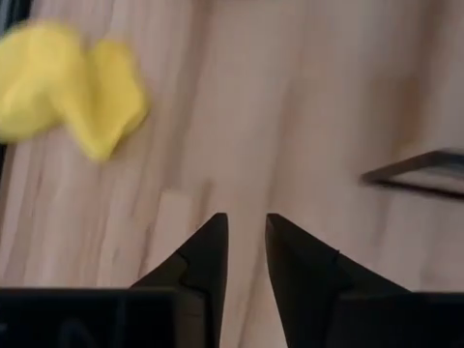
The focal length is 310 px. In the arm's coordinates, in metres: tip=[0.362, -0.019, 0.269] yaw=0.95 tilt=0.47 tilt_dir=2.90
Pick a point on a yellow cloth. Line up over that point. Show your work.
Yellow cloth: pixel (54, 83)
Where the gripper would land: (273, 212)
Offset right in the image: about -0.253 m
Offset up in the image: about 0.155 m
Image right, in the arm's axes = (cos(yaw), sin(yaw)) = (cos(0.95), sin(0.95)) = (0.582, 0.813)
Image up, in the arm's axes = (-sin(yaw), cos(yaw)) = (-0.813, 0.582)
Move = offset right * image right + offset up * image up = -0.253 * (0.582, 0.813) + 0.155 * (-0.813, 0.582) = (-0.273, -0.115) m
Target = tip + move = (0.362, -0.019) + (-0.273, -0.115) = (0.089, -0.134) m
Distance to move = sqrt((-0.273)^2 + (-0.115)^2) = 0.296 m
Lined up already (within 0.02 m)? 0.296 >= 0.02, so no
